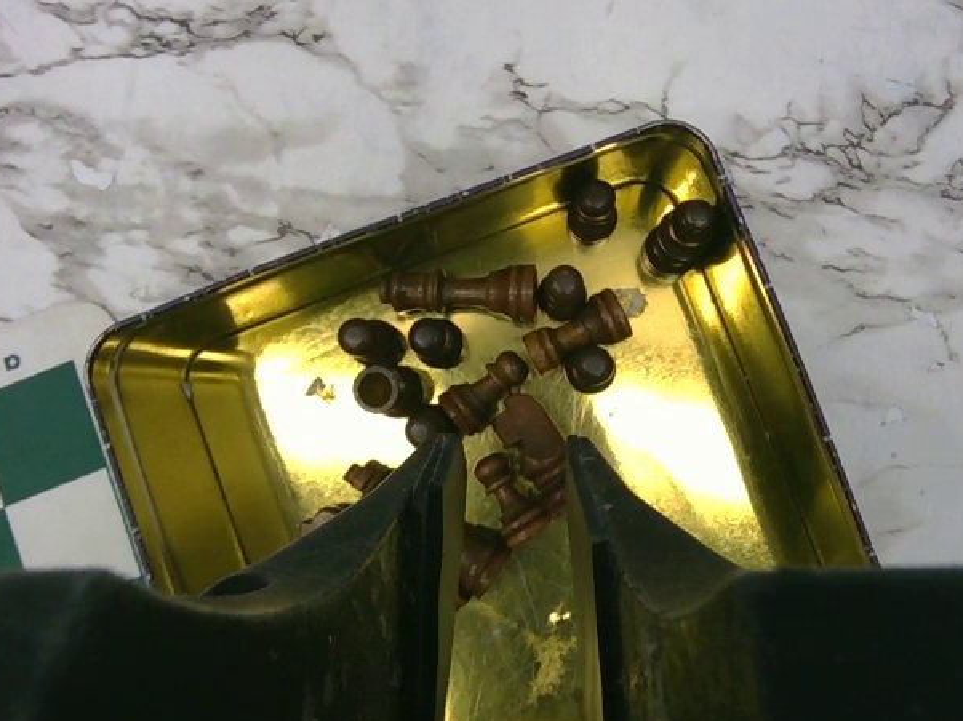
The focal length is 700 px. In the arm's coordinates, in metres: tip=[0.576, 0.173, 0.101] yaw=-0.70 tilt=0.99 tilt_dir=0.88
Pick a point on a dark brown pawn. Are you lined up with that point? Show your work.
Dark brown pawn: at (563, 293)
Where the gripper would land, going straight down: (523, 448)
Error right in the image ≈ 0.012 m
Error up in the image ≈ 0.044 m
Image right, in the arm's axes = (cos(yaw), sin(yaw)) = (cos(-0.70), sin(-0.70)) = (0.765, -0.644)
Image up, in the arm's axes = (-sin(yaw), cos(yaw)) = (0.644, 0.765)
Move = error right × image right + error up × image up = 0.012 × (0.765, -0.644) + 0.044 × (0.644, 0.765) = (0.038, 0.026) m
New position = tip + move = (0.576, 0.173) + (0.038, 0.026) = (0.614, 0.199) m
Length of the move = √(0.038² + 0.026²) = 0.046 m
Lined up (within 0.02 m)? 0.046 ≥ 0.02, so no
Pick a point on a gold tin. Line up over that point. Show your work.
Gold tin: at (237, 430)
Where the gripper would land, going straight down: (523, 448)
Error right in the image ≈ -0.092 m
Error up in the image ≈ 0.006 m
Image right, in the arm's axes = (cos(yaw), sin(yaw)) = (cos(-0.70), sin(-0.70)) = (0.765, -0.644)
Image up, in the arm's axes = (-sin(yaw), cos(yaw)) = (0.644, 0.765)
Move = error right × image right + error up × image up = -0.092 × (0.765, -0.644) + 0.006 × (0.644, 0.765) = (-0.067, 0.064) m
New position = tip + move = (0.576, 0.173) + (-0.067, 0.064) = (0.509, 0.237) m
Length of the move = √((-0.067)² + 0.064²) = 0.093 m
Lined up before moving (within 0.02 m)? 0.093 ≥ 0.02, so no
